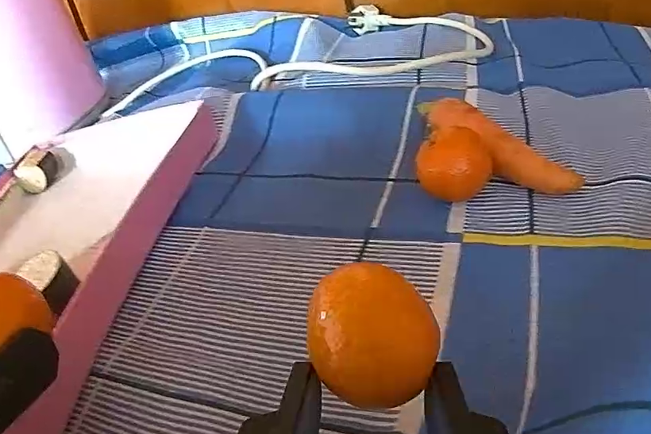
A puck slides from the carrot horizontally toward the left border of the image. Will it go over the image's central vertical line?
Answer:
yes
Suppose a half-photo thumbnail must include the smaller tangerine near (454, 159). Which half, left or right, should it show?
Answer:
right
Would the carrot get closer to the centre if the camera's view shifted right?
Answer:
yes
